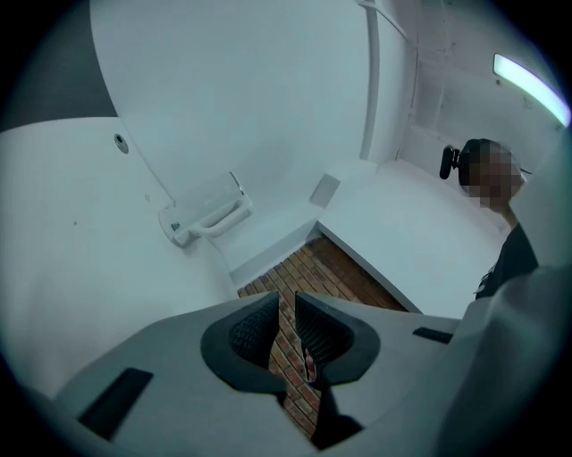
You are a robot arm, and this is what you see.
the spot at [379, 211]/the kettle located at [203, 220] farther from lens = spot at [379, 211]
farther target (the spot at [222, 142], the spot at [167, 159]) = spot at [222, 142]
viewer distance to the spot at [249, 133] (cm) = 44.7
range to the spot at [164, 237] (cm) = 27.4
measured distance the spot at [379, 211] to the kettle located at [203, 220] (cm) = 103.1
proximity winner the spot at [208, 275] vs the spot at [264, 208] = spot at [208, 275]
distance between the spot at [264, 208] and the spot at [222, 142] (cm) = 39.6
